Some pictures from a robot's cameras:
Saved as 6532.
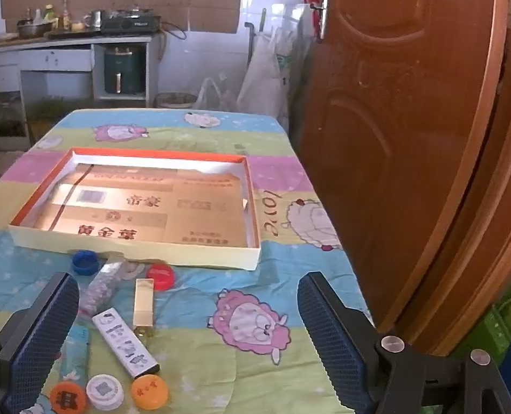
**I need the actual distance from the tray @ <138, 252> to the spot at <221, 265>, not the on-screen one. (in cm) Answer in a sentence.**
They're about 9.2 cm apart.

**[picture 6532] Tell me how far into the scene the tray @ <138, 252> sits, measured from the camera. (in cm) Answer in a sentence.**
It's roughly 34.5 cm from the lens.

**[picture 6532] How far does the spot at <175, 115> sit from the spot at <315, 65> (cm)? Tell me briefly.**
Straight line: 65.3 cm.

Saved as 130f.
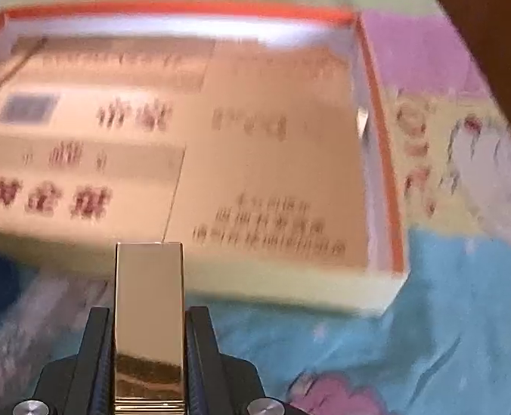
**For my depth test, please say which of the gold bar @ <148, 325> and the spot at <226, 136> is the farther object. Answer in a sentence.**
That would be the spot at <226, 136>.

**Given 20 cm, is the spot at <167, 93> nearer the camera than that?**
No

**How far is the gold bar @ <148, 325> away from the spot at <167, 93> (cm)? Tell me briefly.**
Straight line: 21.5 cm.

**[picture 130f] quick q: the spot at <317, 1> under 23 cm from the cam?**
No

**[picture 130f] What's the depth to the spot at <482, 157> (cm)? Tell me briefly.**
28.6 cm from the camera.

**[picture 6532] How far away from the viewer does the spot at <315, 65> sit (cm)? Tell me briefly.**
About 115.7 cm.

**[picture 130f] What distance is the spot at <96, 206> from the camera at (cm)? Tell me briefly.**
Close to 23.9 cm.

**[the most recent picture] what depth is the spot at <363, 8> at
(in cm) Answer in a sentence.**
The camera is 41.2 cm from the spot at <363, 8>.

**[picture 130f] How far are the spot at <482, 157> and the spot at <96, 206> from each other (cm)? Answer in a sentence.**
It's about 24.5 cm.

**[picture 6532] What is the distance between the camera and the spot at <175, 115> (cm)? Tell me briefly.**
77.0 cm from the camera.

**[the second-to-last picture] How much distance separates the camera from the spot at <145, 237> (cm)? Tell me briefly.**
About 39.1 cm.

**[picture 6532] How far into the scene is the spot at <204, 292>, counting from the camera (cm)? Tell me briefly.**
Around 33.5 cm.

